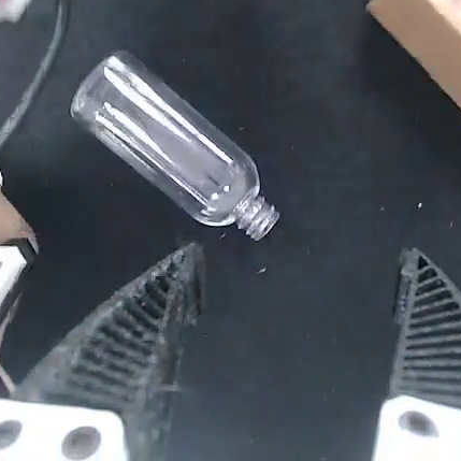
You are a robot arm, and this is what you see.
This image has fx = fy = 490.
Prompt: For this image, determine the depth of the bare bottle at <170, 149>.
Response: About 24.5 centimeters.

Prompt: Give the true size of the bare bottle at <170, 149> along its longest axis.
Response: It measures roughly 12.2 centimeters.

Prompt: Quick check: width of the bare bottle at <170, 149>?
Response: Approximately 4.4 centimeters.

